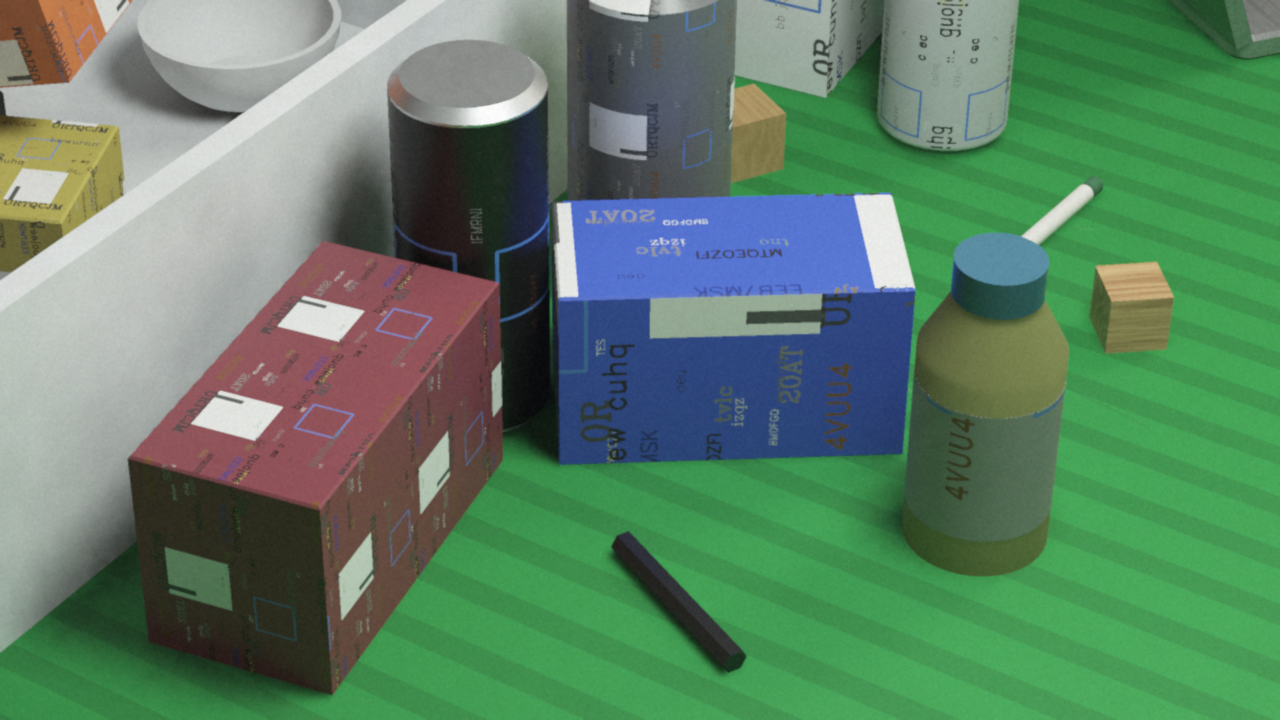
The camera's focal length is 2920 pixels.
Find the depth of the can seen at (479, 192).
37.7 inches
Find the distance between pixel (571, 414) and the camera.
39.2 inches
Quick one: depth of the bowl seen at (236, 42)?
48.2 inches
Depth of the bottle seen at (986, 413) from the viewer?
36.4 inches
